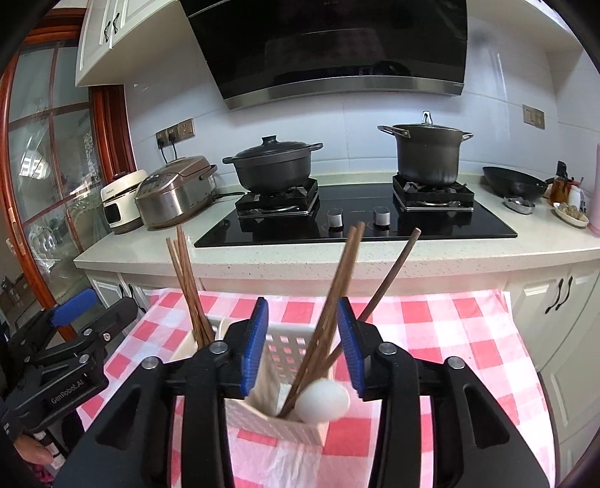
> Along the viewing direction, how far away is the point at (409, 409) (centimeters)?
5.0 centimeters
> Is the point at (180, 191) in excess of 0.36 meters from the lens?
yep
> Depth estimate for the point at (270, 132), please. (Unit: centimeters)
86.1 centimeters
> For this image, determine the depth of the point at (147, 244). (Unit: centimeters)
62.6 centimeters
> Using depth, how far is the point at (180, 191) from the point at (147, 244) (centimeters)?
21.4 centimeters
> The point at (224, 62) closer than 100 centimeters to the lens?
yep
